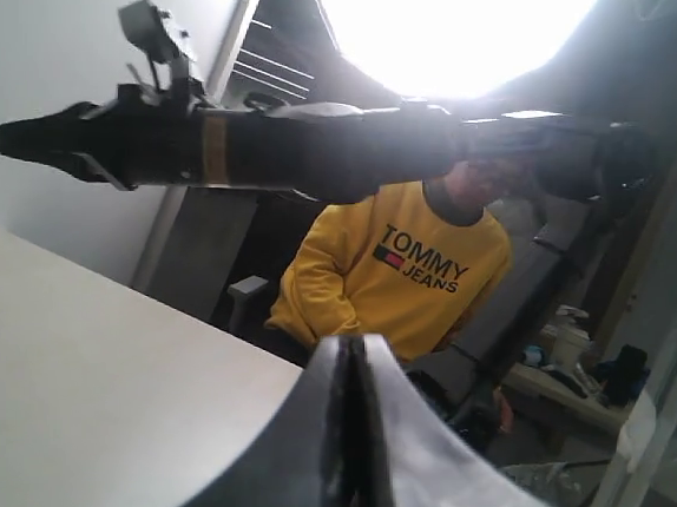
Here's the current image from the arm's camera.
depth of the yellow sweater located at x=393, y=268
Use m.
1.36 metres.
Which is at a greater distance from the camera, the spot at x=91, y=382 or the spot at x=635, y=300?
The spot at x=635, y=300.
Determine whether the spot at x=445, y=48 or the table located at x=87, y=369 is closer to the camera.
The table located at x=87, y=369.
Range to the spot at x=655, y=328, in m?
3.35 metres.
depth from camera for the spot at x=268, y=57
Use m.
3.10 metres.
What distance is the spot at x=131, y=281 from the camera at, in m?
1.59 metres.
